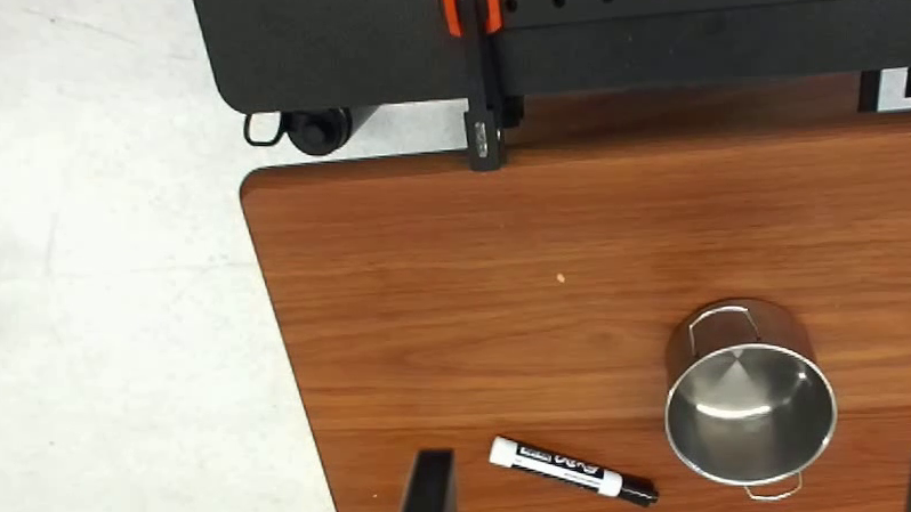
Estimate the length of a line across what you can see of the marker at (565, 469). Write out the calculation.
Physical span ≈ 12.1 cm
Edge pixels: (491, 449), (657, 496)
Span in pixels = √((657 - 491)² + (496 - 449)²) = 173 px
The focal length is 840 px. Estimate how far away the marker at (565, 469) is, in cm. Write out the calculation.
Distance = focal length · physical span / span in pixels = 840 · 12.1 / 173 = 58.8 cm
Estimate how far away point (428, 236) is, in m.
0.510
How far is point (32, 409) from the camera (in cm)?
167.1
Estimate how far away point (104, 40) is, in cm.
124.1
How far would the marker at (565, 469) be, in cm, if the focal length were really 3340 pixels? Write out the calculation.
Distance = focal length · physical span / span in pixels = 3340 · 12.1 / 173 = 233.6 cm
